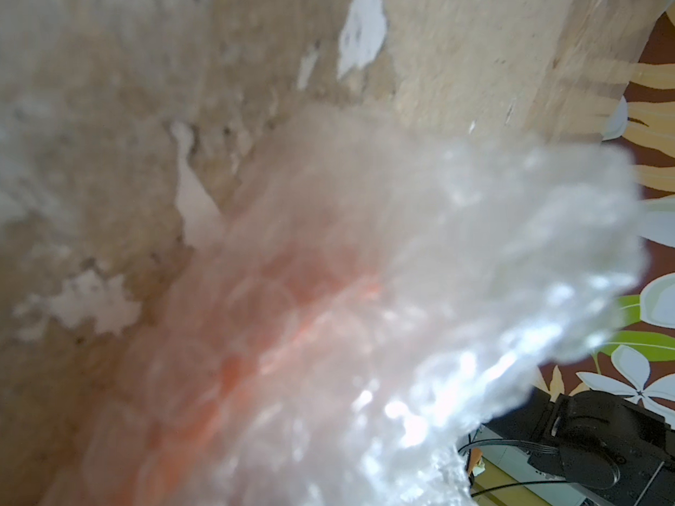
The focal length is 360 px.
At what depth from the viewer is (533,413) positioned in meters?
0.394

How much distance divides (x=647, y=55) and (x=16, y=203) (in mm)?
678

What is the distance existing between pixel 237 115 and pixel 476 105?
96 millimetres

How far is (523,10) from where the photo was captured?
127 mm

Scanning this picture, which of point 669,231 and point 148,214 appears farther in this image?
point 669,231

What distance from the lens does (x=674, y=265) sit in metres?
0.573

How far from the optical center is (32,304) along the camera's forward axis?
3.9cm

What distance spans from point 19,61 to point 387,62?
0.065 metres

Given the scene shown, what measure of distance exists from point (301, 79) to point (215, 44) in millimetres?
17

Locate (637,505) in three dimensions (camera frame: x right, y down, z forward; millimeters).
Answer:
(248, 200, 343)

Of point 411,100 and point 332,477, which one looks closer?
point 332,477

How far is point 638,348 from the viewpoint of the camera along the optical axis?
62.4 cm

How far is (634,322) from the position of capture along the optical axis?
616 millimetres

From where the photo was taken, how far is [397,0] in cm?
7.4

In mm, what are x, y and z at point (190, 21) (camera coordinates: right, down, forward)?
(-18, -27, 44)

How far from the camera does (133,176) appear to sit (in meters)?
0.044

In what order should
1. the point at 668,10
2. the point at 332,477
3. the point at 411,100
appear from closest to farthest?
the point at 332,477, the point at 411,100, the point at 668,10

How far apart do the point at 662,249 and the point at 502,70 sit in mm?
587

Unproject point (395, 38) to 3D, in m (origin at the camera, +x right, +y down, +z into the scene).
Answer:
(0.011, -0.041, 0.078)

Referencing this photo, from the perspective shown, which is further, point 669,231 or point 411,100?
point 669,231

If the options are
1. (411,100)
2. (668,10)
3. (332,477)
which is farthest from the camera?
(668,10)

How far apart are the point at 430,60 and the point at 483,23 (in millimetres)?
27

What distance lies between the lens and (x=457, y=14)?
9.5cm
